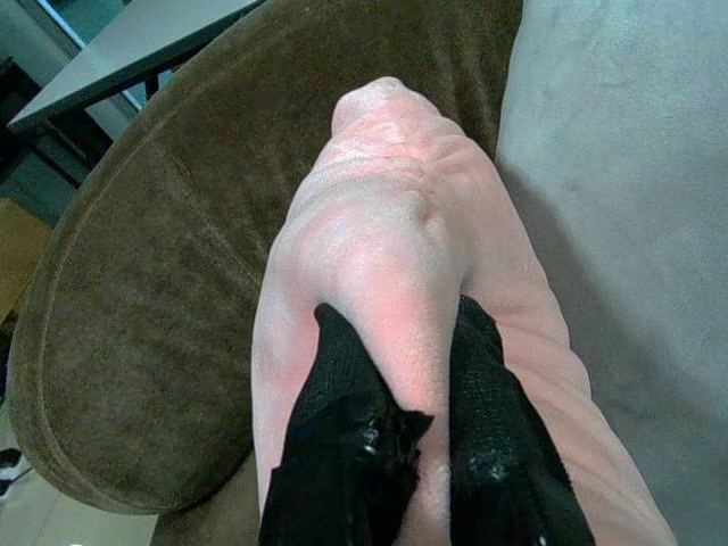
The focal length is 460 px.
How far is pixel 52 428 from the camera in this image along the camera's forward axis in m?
0.454

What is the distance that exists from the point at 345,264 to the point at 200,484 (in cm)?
55.6

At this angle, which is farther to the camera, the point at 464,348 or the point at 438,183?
the point at 438,183

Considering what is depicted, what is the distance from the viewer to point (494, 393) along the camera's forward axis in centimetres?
6.3

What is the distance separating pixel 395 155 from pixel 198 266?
372 mm

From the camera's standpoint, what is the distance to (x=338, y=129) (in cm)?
20.4

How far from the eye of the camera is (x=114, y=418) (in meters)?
0.474

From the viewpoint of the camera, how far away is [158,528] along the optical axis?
0.574 metres

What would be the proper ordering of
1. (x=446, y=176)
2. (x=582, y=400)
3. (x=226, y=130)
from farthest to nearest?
(x=226, y=130)
(x=446, y=176)
(x=582, y=400)

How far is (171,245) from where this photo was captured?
47.7cm

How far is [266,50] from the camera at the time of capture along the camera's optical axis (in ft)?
1.406

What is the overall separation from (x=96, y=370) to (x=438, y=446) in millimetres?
499

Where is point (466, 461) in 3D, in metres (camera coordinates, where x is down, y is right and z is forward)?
(0.024, 0.013, 0.058)

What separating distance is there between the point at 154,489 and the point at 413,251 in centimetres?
55.1

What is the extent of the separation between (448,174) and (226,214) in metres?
0.351

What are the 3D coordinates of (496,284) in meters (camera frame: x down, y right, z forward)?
(0.005, 0.039, 0.140)

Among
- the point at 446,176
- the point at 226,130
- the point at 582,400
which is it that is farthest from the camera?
the point at 226,130

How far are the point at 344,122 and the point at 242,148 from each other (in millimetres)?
268

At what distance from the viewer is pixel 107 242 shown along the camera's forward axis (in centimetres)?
47.0

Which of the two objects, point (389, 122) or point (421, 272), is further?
point (389, 122)

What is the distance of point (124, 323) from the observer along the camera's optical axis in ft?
1.553

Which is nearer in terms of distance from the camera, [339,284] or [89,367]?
[339,284]

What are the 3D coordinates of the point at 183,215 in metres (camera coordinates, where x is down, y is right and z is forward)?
(-0.055, -0.187, 0.471)
